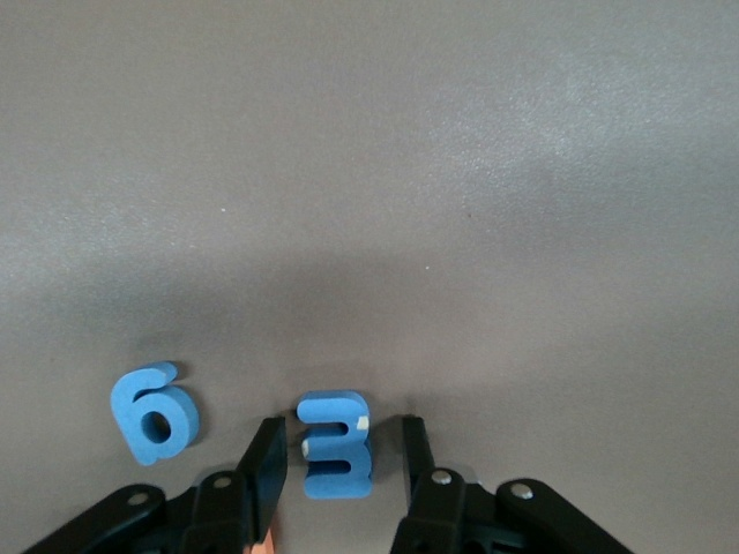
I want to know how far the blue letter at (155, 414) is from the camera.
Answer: 15.8 cm
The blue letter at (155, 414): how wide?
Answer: 2.5 cm
